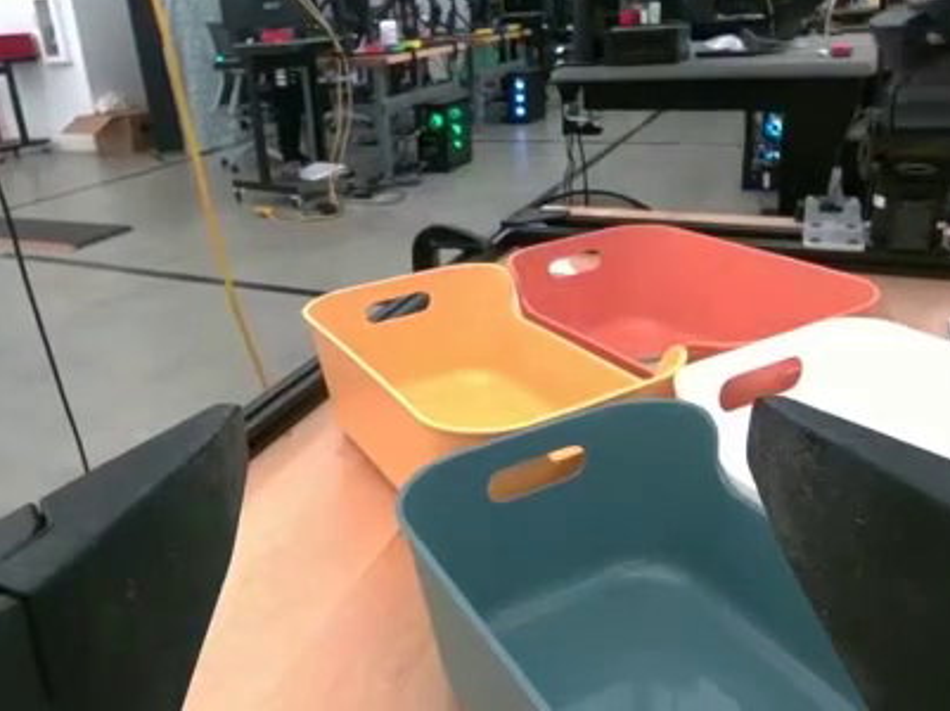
(1) Find the distance between the teal bin at pixel (617, 603) and the camera. [mm]
Solution: 332 millimetres
(2) Find the distance between the orange bin at pixel (448, 375) and the camera. [mm]
Solution: 543 millimetres
(3) What is the two-direction offset between the gripper axis and the teal bin at pixel (617, 603), in mm?
Solution: right by 74 millimetres, down by 185 millimetres
